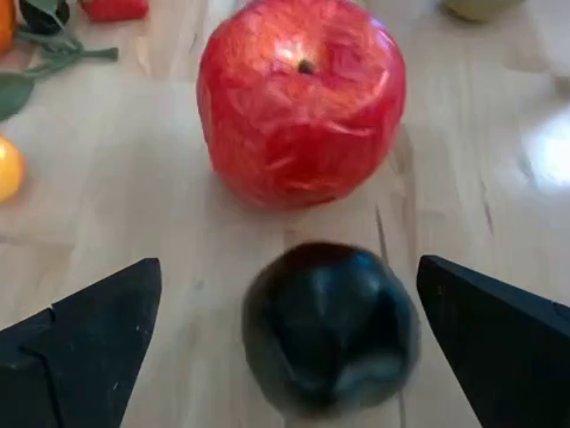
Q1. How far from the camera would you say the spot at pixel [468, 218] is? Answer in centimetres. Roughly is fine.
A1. Along the camera's viewing axis, the spot at pixel [468, 218] is 19 centimetres out.

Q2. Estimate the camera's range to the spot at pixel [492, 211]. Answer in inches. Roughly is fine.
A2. The estimated depth of the spot at pixel [492, 211] from the camera is 8 inches.

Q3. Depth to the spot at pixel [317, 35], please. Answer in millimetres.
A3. Along the camera's viewing axis, the spot at pixel [317, 35] is 125 millimetres out.

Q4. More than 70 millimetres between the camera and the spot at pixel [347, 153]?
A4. Yes

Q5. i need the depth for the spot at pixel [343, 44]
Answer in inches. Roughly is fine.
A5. The camera is separated from the spot at pixel [343, 44] by 5 inches.

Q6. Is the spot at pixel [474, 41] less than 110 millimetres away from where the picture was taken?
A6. No

